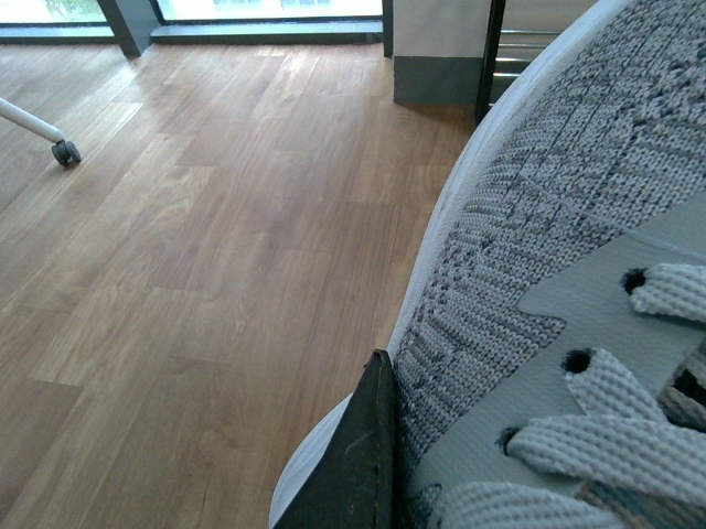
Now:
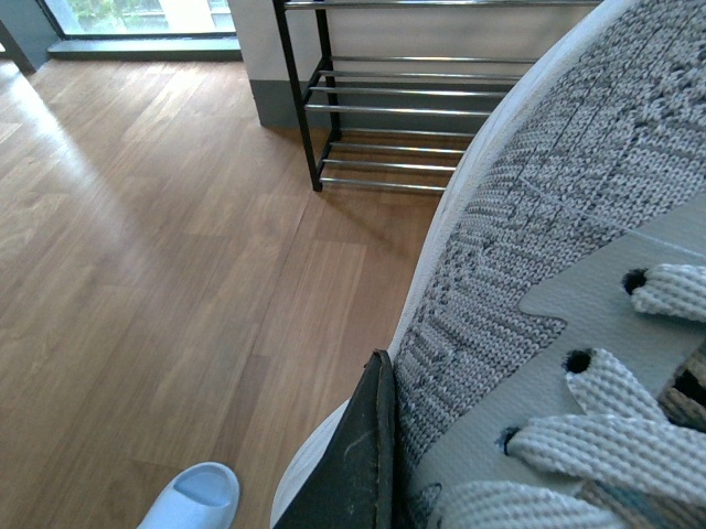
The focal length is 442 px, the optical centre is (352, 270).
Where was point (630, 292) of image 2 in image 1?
on the gripper
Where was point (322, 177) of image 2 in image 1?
hidden
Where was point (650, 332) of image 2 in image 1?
on the gripper
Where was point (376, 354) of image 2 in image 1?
on the gripper
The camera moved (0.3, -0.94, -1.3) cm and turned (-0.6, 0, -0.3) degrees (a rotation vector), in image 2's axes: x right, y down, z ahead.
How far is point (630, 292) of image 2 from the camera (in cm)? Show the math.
Match in image 1: it moves with the camera, so can't triangulate
Depth ≈ 6.3 cm
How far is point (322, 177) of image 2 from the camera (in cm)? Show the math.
Match in image 1: hidden, so can't triangulate
Depth ≈ 87.5 cm
